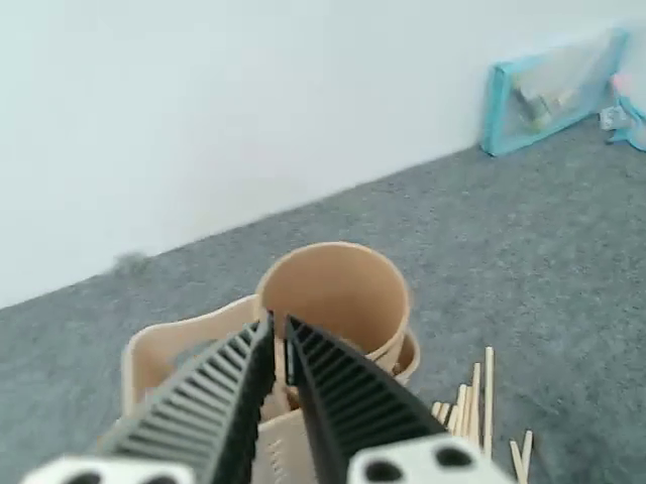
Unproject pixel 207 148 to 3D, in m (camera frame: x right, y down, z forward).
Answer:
(-0.109, -0.093, 0.463)

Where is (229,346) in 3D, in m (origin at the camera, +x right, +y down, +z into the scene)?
(-0.021, 0.025, 0.110)

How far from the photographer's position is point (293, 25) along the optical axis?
1.394ft

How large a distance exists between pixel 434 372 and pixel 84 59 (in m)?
0.37

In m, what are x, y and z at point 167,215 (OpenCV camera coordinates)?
(-0.155, -0.026, 0.478)

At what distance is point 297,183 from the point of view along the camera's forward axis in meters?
0.53

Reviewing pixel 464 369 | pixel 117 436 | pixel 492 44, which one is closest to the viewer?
pixel 117 436

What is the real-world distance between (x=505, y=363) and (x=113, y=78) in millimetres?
398

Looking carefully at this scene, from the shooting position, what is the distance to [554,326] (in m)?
0.37

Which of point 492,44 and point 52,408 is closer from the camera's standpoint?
point 52,408

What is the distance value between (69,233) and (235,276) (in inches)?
6.57

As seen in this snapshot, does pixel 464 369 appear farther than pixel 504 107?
No

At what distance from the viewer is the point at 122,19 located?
36.3cm

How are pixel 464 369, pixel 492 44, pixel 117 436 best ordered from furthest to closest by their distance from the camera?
pixel 492 44 → pixel 464 369 → pixel 117 436

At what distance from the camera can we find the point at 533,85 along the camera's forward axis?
57.2 cm

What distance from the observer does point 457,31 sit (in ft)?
1.65

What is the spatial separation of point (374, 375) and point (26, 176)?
16.83 inches

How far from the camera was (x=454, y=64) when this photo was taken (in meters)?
0.53

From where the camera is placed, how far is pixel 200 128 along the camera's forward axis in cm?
45.1

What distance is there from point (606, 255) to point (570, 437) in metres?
0.17

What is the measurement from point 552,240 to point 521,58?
0.27 m

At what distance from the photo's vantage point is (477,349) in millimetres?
357
